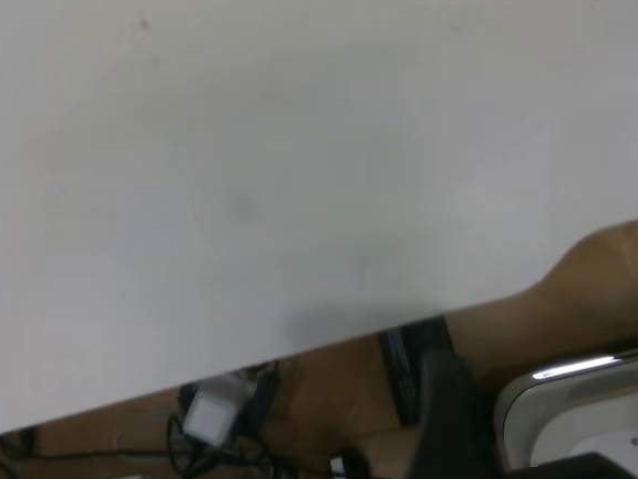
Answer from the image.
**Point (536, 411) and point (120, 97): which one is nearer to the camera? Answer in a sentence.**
For point (536, 411) versus point (120, 97), closer to the camera is point (120, 97).

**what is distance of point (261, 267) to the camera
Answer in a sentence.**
Point (261, 267) has a depth from the camera of 16.5 inches.

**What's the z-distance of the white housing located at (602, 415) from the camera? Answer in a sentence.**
The distance from the camera to the white housing located at (602, 415) comes out to 37.2 inches.

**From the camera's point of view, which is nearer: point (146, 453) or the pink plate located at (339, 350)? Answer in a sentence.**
I don't see any pink plate in this image.

